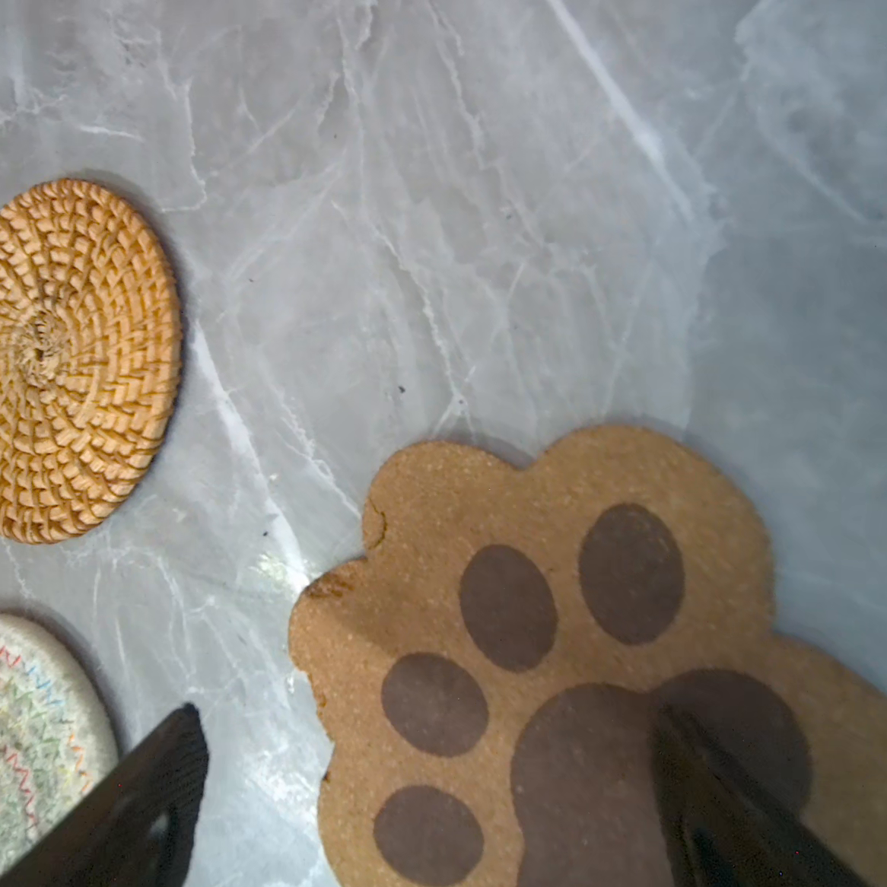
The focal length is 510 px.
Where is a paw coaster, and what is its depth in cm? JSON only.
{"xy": [591, 489], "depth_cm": 10.9}
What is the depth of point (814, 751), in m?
0.092
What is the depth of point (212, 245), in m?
0.149
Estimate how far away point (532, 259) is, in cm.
11.8
